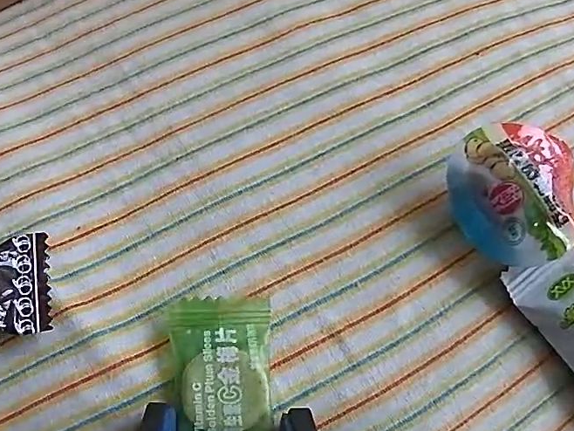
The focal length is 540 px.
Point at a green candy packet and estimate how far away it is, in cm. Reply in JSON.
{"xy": [215, 335], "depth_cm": 13.0}
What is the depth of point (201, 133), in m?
0.15
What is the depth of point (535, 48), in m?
0.16
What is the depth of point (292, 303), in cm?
13.4
